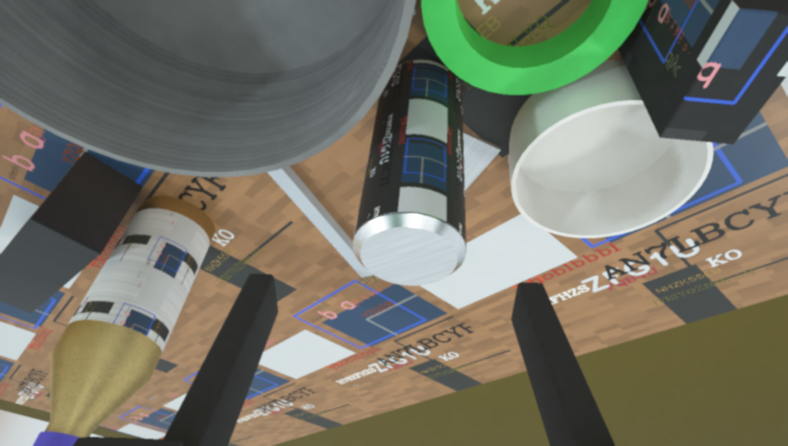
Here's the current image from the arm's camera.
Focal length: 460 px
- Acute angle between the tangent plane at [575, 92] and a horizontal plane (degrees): 88
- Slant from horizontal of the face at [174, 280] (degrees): 90
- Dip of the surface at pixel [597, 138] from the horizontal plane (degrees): 0
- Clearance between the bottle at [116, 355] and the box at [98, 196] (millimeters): 9
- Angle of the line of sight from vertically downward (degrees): 49
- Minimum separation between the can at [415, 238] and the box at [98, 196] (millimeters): 227
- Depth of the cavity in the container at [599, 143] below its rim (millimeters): 41
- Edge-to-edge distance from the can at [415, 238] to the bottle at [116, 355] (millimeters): 202
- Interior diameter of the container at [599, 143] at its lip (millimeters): 108
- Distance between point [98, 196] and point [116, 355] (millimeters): 127
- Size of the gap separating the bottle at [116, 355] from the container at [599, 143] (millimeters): 266
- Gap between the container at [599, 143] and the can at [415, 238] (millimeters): 36
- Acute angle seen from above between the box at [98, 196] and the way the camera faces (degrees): 45
